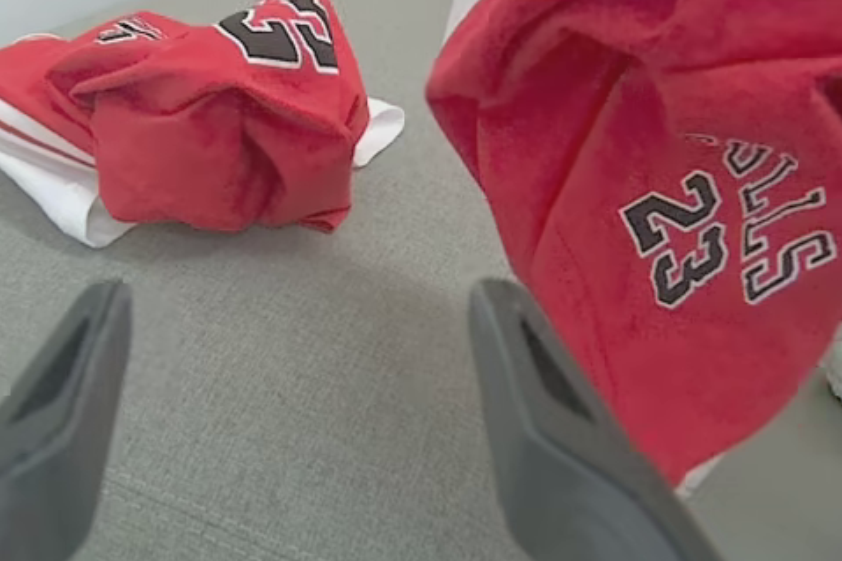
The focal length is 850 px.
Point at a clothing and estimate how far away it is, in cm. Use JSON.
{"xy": [162, 120], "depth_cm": 36.6}
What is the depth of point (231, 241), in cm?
42.7
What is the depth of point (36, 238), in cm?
42.0
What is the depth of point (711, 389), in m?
0.237
